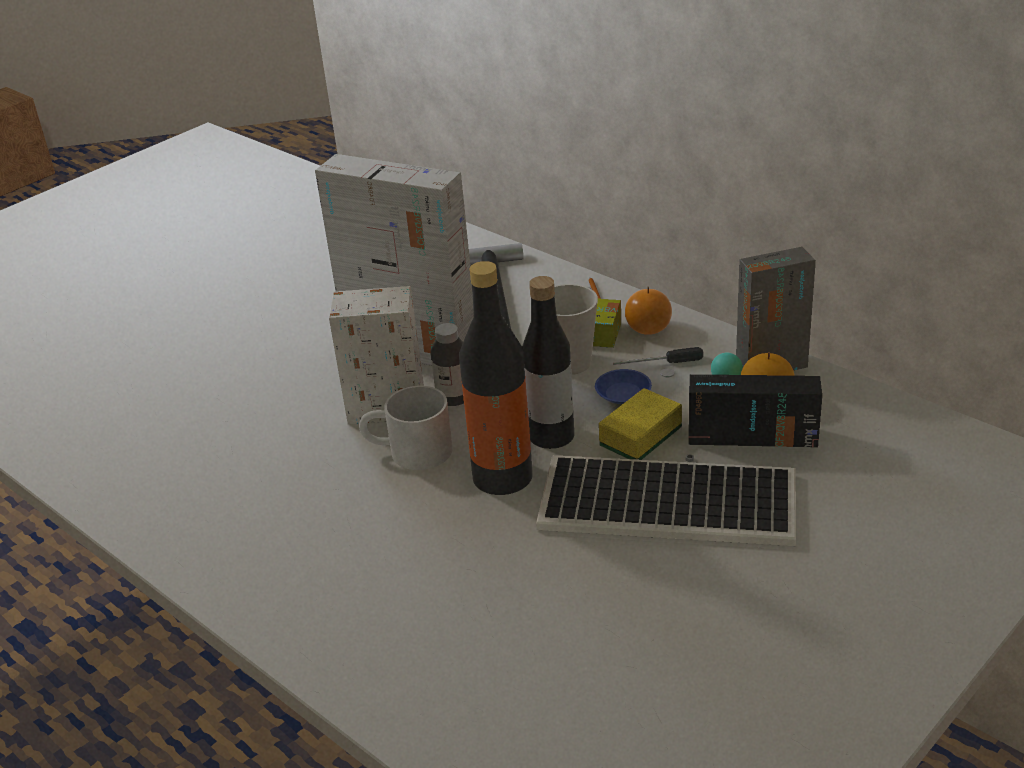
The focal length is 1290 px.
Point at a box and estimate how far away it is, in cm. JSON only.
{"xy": [776, 306], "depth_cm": 170.2}
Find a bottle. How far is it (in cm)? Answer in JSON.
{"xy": [447, 363], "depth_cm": 171.8}
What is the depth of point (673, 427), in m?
1.67
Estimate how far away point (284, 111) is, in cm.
488.4
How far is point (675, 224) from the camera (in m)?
2.31
